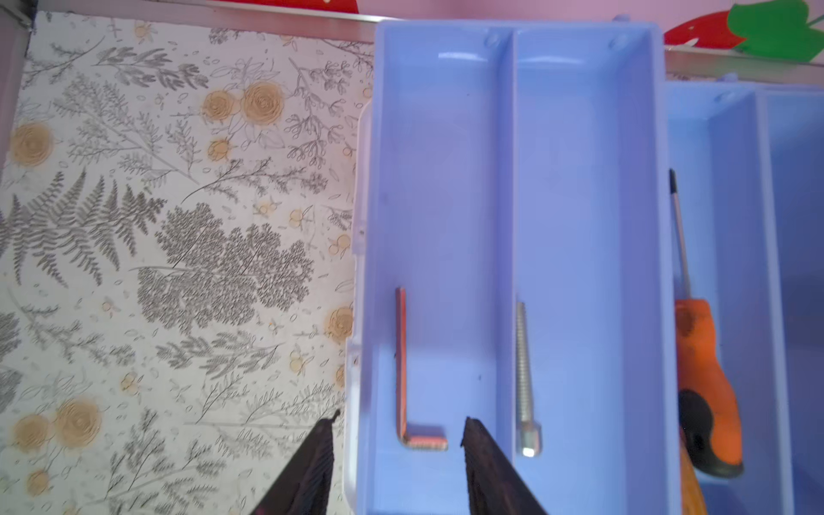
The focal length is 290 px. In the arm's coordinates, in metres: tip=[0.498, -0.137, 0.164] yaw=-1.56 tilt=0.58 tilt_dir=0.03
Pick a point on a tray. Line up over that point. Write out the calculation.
Tray: pixel (370, 224)
Going straight down, the gripper lands at: (398, 399)
Offset right in the picture ≈ -0.011 m
Offset up in the picture ≈ 0.072 m
Picture right, in the arm's axes = (cos(yaw), sin(yaw)) = (cos(-1.56), sin(-1.56)) = (0.011, -1.000)
Picture up, in the arm's axes = (-sin(yaw), cos(yaw)) = (1.000, 0.011)
Move = offset right × picture right + offset up × picture up = -0.011 × (0.011, -1.000) + 0.072 × (1.000, 0.011) = (0.072, 0.012) m
Goal = tip + move = (0.498, -0.137) + (0.072, 0.012) = (0.570, -0.125) m
Length of the move = √(0.072² + 0.012²) = 0.073 m
Lined up before the move (within 0.02 m)? 0.073 ≥ 0.02, so no
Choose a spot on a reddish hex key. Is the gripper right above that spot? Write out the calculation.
Reddish hex key: pixel (402, 370)
Going straight down, the gripper lands at: (398, 399)
Offset right in the picture ≈ 0.002 m
Offset up in the picture ≈ 0.013 m
Picture right, in the arm's axes = (cos(yaw), sin(yaw)) = (cos(-1.56), sin(-1.56)) = (0.011, -1.000)
Picture up, in the arm's axes = (-sin(yaw), cos(yaw)) = (1.000, 0.011)
Move = offset right × picture right + offset up × picture up = 0.002 × (0.011, -1.000) + 0.013 × (1.000, 0.011) = (0.013, -0.002) m
Goal = tip + move = (0.498, -0.137) + (0.013, -0.002) = (0.511, -0.139) m
Length of the move = √(0.013² + (-0.002)²) = 0.013 m
Lined up (within 0.02 m)? 0.013 < 0.02, so yes
